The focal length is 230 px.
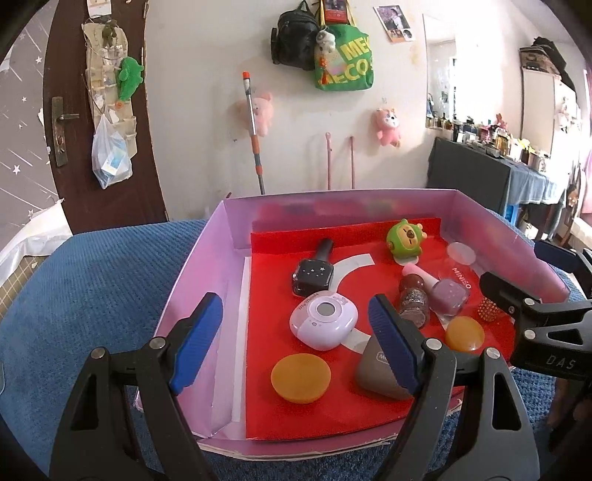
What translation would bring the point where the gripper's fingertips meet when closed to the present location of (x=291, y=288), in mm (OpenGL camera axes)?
(-3, -15, -88)

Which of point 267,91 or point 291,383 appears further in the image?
point 267,91

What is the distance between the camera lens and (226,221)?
0.817 ft

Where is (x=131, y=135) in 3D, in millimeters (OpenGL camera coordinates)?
(-815, 505, -850)

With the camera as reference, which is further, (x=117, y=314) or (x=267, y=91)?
(x=267, y=91)

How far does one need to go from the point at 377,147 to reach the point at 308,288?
132.2 centimetres

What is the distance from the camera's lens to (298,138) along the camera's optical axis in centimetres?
121.2

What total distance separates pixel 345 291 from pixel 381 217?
0.108m

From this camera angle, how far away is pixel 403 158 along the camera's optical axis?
51.72 inches

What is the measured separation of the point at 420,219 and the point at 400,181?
1.307 meters

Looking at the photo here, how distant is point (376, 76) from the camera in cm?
103.4

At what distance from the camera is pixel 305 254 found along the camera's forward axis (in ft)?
0.850

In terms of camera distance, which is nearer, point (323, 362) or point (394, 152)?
point (323, 362)

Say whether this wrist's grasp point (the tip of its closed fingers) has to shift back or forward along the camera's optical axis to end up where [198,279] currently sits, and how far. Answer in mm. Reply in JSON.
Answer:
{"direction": "forward", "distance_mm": 31}

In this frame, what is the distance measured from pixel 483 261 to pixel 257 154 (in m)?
1.090

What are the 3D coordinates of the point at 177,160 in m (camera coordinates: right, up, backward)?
(-0.708, 0.464, -1.201)

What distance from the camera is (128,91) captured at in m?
0.676

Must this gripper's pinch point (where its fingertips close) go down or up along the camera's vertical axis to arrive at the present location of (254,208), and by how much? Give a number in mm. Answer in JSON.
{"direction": "up", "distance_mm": 66}

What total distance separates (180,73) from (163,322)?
1389 mm

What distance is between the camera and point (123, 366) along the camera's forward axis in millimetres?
56

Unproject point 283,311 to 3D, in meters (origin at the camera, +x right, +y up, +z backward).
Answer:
(-0.009, -0.066, -0.194)

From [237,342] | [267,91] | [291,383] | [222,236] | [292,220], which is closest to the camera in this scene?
[291,383]

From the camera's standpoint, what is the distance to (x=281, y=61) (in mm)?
914

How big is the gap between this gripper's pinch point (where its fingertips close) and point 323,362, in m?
0.051

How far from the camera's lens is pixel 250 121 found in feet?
3.394

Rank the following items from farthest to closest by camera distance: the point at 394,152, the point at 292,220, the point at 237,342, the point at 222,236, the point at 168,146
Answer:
the point at 394,152, the point at 168,146, the point at 292,220, the point at 222,236, the point at 237,342

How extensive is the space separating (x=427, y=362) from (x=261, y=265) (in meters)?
0.203
